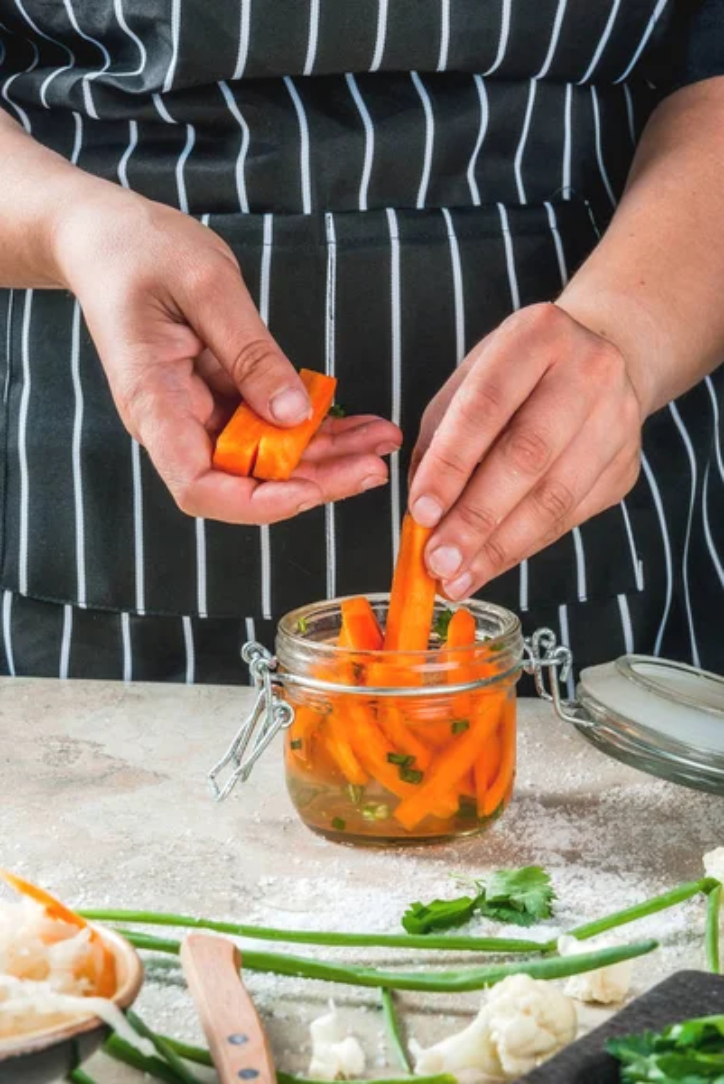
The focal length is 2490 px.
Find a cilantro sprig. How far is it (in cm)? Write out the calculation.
Pixel: (488, 902)
Edges: (403, 922), (551, 887)
Apparent size = √((551 − 403)² + (922 − 887)²) = 152 px
Actual size ≈ 5.7 cm
Distance from the camera = focal length × actual size ÷ apparent size = 2490 × 5.7 ÷ 152 = 93.4 cm
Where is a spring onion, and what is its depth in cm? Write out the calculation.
Pixel: (410, 980)
Edges: (118, 931), (654, 947)
Apparent size = √((654 − 118)² + (947 − 931)²) = 536 px
Actual size ≈ 18.9 cm
Distance from the camera = focal length × actual size ÷ apparent size = 2490 × 18.9 ÷ 536 = 87.8 cm
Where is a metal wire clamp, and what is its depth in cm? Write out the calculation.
Pixel: (253, 725)
Edges: (221, 801), (273, 656)
Apparent size = √((273 − 221)² + (801 − 656)²) = 154 px
Actual size ≈ 6.3 cm
Distance from the camera = focal length × actual size ÷ apparent size = 2490 × 6.3 ÷ 154 = 101.9 cm
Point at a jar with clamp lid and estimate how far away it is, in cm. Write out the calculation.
Pixel: (387, 727)
Edges: (257, 716), (513, 738)
Apparent size = √((513 − 257)² + (738 − 716)²) = 257 px
Actual size ≈ 10.3 cm
Distance from the camera = focal length × actual size ÷ apparent size = 2490 × 10.3 ÷ 257 = 99.8 cm
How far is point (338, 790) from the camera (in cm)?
99.6
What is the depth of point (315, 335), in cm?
119.5
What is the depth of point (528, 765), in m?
1.09
